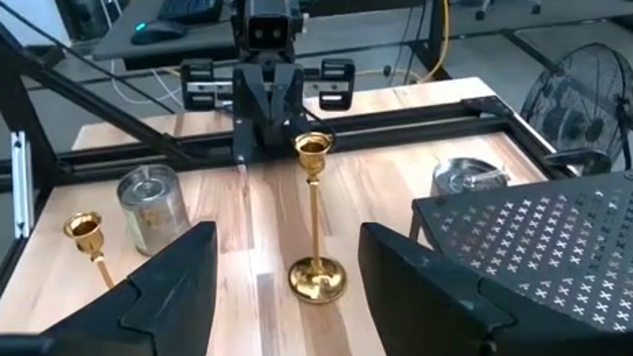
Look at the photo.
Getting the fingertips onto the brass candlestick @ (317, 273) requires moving 6 cm right, 24 cm down and 33 cm forward.
